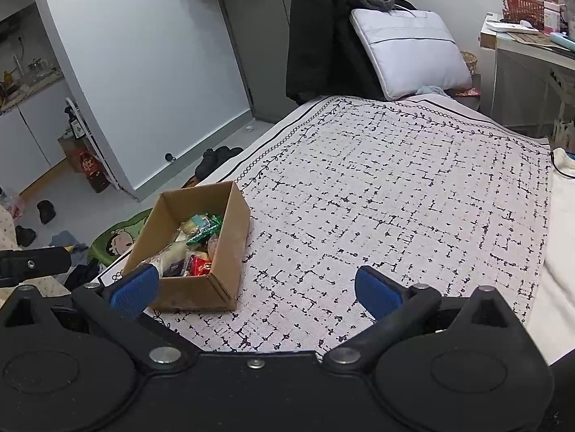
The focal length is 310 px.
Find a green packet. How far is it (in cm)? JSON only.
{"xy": [200, 236], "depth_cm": 49.9}
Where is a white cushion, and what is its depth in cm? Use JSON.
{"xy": [412, 49], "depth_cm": 72.0}
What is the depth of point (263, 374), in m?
0.052
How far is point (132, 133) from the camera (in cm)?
146.1
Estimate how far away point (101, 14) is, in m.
1.129
